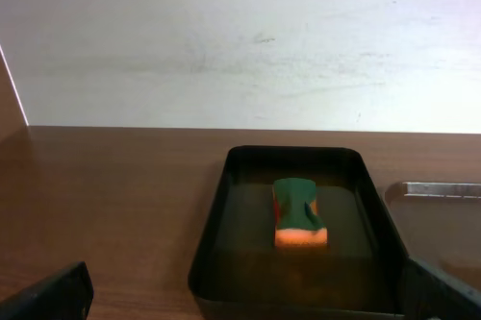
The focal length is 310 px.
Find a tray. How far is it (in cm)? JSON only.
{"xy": [319, 291], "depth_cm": 28.8}
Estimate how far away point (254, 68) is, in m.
0.57
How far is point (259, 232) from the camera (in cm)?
35.8
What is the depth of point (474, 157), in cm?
51.0
